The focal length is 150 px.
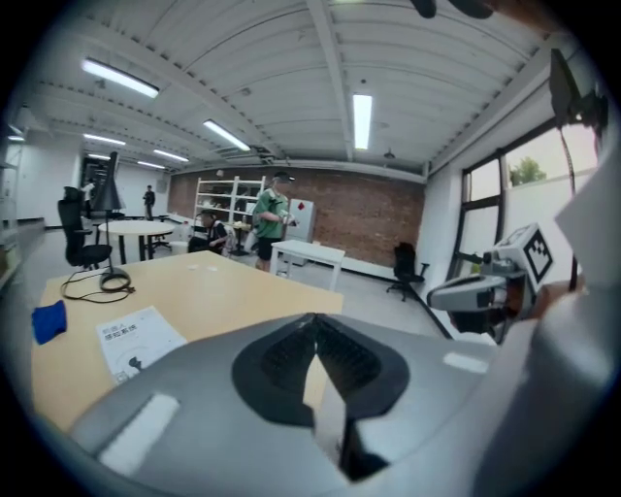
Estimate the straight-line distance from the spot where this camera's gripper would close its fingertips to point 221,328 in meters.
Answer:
0.416

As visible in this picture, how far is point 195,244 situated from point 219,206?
7.956ft

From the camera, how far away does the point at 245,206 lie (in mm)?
3858

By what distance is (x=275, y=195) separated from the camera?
1.756m

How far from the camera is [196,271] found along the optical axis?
63.6 cm

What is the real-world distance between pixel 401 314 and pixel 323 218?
2692mm

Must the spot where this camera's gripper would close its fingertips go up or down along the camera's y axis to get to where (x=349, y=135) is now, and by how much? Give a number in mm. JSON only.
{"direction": "up", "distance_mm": 1893}

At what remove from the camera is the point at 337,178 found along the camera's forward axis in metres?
3.519

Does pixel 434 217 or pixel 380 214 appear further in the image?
pixel 380 214

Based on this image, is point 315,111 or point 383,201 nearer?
point 315,111

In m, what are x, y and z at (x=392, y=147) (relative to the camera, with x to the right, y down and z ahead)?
(1.602, -1.887, 2.385)

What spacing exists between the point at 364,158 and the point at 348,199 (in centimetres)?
107.4

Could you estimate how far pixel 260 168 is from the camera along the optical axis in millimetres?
4117

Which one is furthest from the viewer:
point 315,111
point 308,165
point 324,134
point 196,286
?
point 308,165

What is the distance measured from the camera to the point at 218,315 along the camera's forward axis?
39.8 cm

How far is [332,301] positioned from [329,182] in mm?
3469

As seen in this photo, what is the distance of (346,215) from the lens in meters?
3.521

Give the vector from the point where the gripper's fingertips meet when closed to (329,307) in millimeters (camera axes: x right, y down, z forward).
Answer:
(67, 220, 473)

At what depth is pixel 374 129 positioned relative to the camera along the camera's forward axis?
2.016 m

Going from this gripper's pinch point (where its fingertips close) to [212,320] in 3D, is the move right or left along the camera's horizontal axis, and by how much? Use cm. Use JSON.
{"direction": "left", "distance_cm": 31.2}

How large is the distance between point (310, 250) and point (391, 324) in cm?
143.2

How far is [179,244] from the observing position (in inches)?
75.26

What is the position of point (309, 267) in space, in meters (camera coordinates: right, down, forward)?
(-0.059, 0.598, 3.426)

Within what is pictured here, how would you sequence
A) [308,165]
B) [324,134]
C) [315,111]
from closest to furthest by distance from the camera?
1. [315,111]
2. [324,134]
3. [308,165]

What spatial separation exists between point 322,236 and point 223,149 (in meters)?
3.881

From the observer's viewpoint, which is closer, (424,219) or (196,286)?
(196,286)

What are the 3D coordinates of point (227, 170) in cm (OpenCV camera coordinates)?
(-298.9, -256.2, 449.8)
